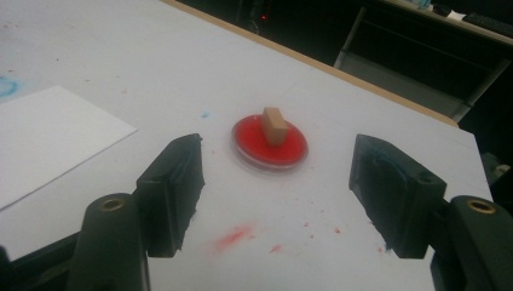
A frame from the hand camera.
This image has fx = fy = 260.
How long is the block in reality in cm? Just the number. 4.0
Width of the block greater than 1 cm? yes
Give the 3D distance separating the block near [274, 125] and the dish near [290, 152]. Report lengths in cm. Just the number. 3.3
